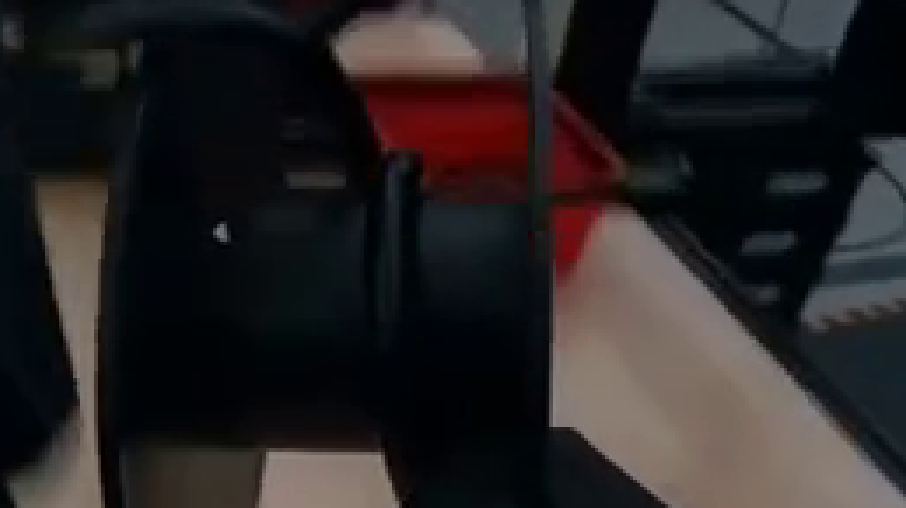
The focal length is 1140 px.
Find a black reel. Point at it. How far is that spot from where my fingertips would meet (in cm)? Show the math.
Where the fingertips would meet: pixel (528, 481), depth ≈ 11.0 cm
Black reel: pixel (327, 303), depth ≈ 11.4 cm
Ahead = object depth − fingertip depth = 11.4 − 11.0 = 0.4 cm
Right of the fingertips ≈ -2.0 cm
Down from the fingertips ≈ -1.7 cm
Straight-line distance = √(ahead² + right² + down²) = √(0.4² + (-2.0)² + (-1.7)²) = 2.7 cm
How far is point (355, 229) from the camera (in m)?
0.12
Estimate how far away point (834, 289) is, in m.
2.08
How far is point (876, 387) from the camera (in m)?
1.84
